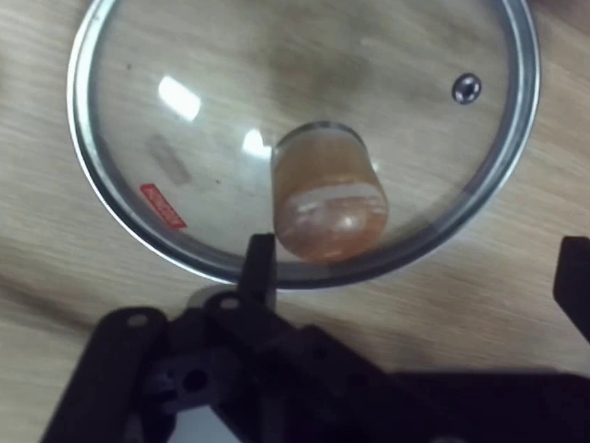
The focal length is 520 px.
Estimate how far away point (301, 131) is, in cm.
21.1
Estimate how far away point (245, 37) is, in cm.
18.8
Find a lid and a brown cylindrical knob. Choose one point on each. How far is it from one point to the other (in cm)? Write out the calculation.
Lid: at (256, 34), depth: about 18.8 cm
Brown cylindrical knob: at (332, 210), depth: about 17.5 cm
Offset in the image plane: about 6.9 cm
Depth offset = 18.8 - 17.5 = 1.3 cm
Total distance = sqrt(offset in the image plane^2 + depth offset^2) = sqrt(6.9^2 + 1.3^2) = 7.0 cm
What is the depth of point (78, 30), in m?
0.176
